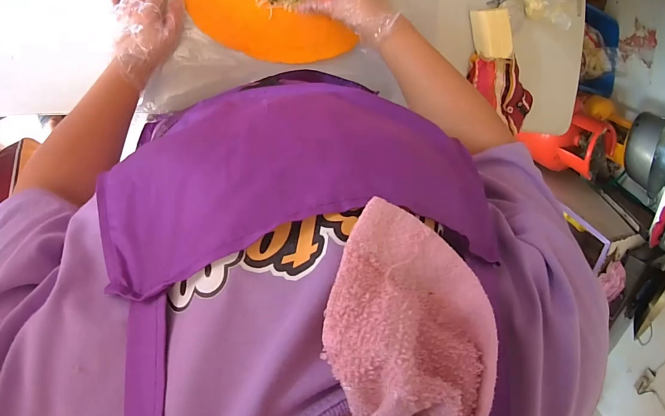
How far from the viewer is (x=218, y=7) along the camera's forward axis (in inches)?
15.96

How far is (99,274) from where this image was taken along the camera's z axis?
15.2 cm

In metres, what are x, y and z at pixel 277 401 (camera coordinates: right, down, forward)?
(-0.015, 0.067, 0.112)

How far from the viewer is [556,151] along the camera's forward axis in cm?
117.1

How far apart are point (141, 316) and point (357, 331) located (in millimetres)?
93

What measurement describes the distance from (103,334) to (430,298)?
0.458 feet

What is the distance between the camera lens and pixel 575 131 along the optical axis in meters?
1.167

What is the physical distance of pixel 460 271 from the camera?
14.1 cm

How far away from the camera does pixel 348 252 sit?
0.428ft

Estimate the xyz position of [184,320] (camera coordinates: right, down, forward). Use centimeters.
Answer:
(-5.7, 4.7, 13.4)

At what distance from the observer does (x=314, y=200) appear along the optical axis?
0.490ft

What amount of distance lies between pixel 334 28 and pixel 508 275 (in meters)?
0.403

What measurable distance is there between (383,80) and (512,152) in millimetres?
236

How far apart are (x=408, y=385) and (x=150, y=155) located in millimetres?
179

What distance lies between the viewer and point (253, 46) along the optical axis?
443 mm

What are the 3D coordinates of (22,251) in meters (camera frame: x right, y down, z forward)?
(-0.188, 0.035, 0.166)

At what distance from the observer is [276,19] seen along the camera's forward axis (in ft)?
1.420
